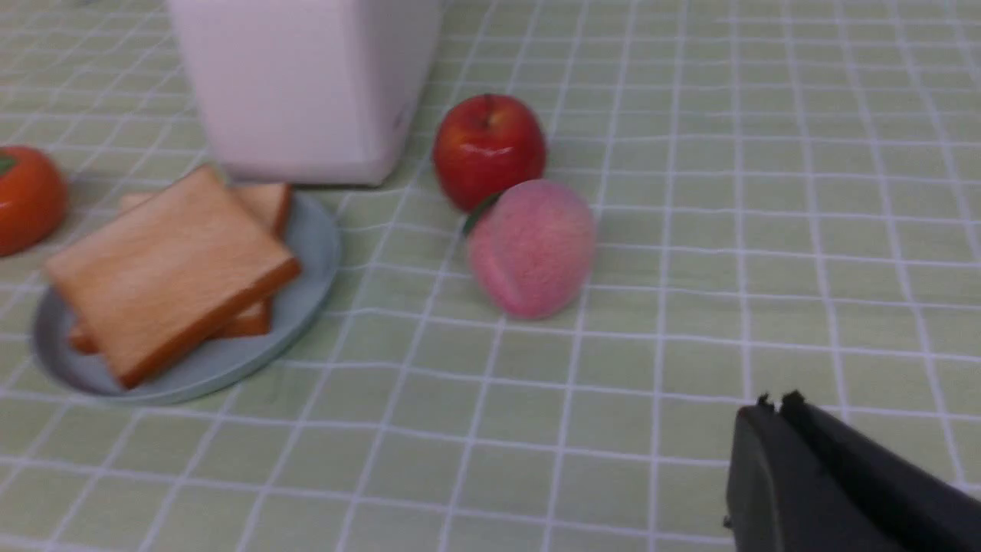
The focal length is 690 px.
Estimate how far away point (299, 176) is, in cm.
50.9
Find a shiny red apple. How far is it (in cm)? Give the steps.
Position in the image: (488, 148)
Edges: (435, 171), (538, 121)
Size in the image = sqrt((538 - 435)^2 + (171 - 121)^2) = 114 px
Actual size: about 7.7 cm
Distance from the camera = focal length * actual size / size in the image = 690 * 7.7 / 114 = 46.6 cm
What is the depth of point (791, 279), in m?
0.441
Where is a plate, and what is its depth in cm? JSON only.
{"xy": [223, 361], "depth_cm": 42.6}
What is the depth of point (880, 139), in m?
0.531
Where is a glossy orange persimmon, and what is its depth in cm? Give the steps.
Position in the image: (32, 181)
Edges: (34, 148), (34, 244)
Size in the image = 244 - 148 = 96 px
Actual size: about 7.0 cm
Distance from the camera = focal length * actual size / size in the image = 690 * 7.0 / 96 = 50.3 cm
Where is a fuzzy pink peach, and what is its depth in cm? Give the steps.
Position in the image: (533, 234)
Edges: (489, 295), (583, 201)
Size in the image = sqrt((583 - 489)^2 + (295 - 201)^2) = 133 px
Actual size: about 7.9 cm
Distance from the camera = focal length * actual size / size in the image = 690 * 7.9 / 133 = 41.0 cm
